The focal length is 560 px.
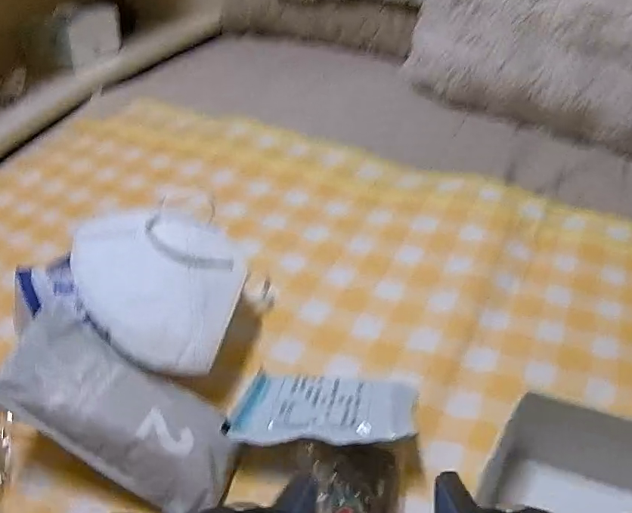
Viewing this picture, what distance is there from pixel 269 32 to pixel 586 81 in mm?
511

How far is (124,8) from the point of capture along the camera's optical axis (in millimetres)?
971

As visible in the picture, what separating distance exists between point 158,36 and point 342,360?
2.311 ft

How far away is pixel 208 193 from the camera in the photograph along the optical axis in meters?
0.502

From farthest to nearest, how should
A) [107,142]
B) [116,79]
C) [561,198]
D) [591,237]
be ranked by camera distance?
[116,79]
[107,142]
[561,198]
[591,237]

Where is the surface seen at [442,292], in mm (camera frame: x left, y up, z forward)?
(-88, -24, 385)

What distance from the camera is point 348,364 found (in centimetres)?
34.1

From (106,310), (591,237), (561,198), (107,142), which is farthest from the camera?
(107,142)

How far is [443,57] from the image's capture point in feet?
2.120

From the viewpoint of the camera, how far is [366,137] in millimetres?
586

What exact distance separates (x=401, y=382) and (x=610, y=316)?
160 millimetres

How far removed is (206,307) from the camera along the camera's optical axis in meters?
0.326

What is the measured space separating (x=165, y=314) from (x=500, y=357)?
0.205 meters

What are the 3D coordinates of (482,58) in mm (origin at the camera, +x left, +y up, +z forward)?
(-185, 236, 608)

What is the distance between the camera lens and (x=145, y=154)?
55.8 centimetres

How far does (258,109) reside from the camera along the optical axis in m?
0.646

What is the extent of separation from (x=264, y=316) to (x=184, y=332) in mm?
76

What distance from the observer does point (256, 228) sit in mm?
458

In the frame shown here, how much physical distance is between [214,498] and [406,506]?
0.097m

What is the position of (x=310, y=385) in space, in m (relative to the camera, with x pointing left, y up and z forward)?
(0.004, -0.072, 0.309)

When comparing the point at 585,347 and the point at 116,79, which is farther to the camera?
the point at 116,79

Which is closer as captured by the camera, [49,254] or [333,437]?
[333,437]

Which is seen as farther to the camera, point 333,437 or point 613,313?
point 613,313
